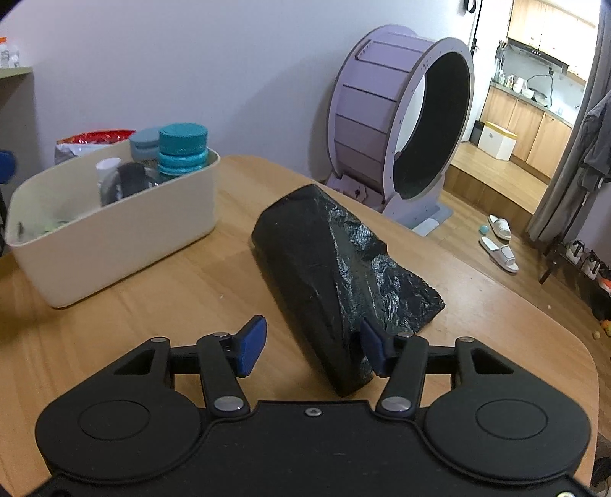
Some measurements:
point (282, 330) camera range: 18.8 cm
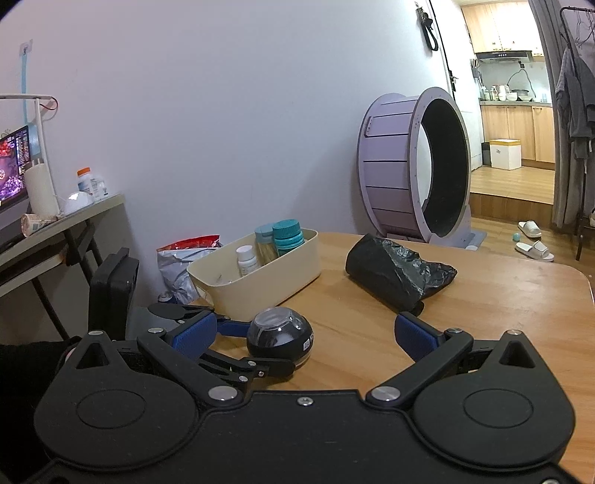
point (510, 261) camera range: 35.2 cm
